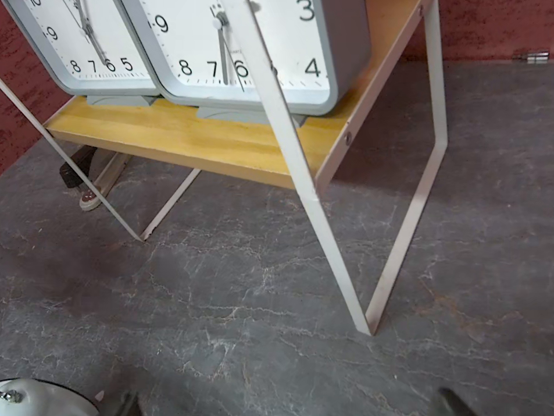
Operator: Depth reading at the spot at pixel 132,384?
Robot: Roughly 350 mm
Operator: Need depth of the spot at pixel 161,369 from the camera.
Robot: Roughly 349 mm
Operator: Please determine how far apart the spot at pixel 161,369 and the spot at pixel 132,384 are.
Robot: Roughly 28 mm
